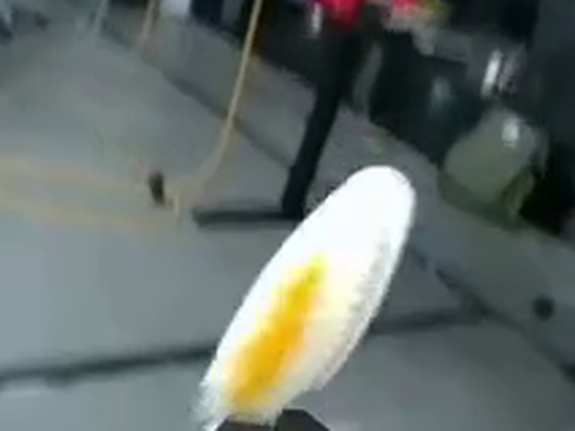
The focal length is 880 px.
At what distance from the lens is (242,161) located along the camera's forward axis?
3.418 metres

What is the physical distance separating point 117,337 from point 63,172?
2.991 feet

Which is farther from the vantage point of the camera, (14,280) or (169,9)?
(169,9)

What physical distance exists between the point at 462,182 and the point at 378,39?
5.045 feet

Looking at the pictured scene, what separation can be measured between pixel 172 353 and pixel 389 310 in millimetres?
833

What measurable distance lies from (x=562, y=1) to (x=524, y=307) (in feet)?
4.002

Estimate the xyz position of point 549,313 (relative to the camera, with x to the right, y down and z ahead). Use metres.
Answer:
(0.866, 0.335, 3.051)

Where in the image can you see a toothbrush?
[305, 302]

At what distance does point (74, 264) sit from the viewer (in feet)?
7.653

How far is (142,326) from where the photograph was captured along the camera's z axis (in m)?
2.165

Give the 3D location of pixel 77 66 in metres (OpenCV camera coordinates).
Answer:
(-0.929, -0.650, 3.839)

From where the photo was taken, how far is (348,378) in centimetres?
227.9

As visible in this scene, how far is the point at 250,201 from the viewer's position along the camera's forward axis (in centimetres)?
309.5

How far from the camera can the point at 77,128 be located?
10.484 ft

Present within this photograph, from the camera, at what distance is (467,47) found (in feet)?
7.544

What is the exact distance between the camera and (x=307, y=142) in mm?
2995
